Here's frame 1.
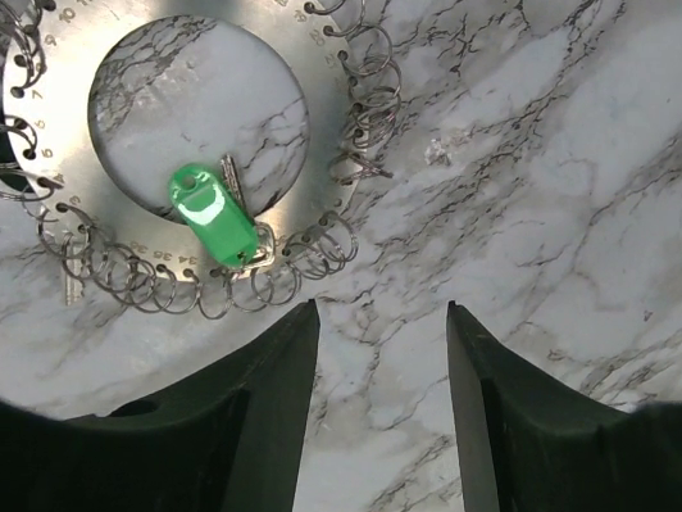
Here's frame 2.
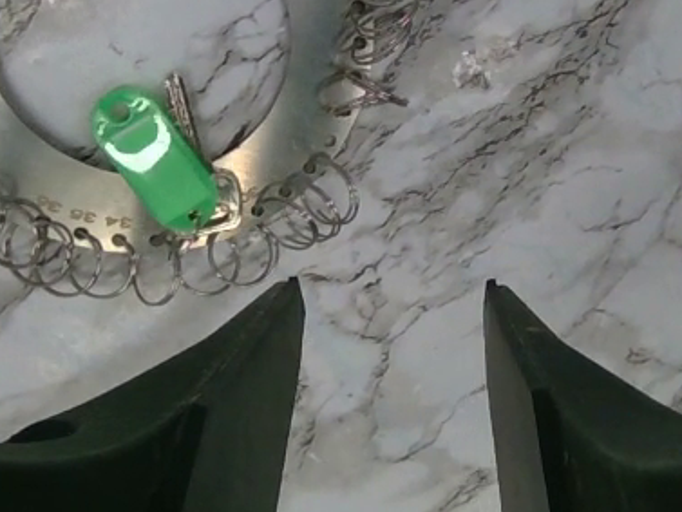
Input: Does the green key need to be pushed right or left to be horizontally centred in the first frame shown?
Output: right
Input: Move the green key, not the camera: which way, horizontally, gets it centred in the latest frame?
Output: right
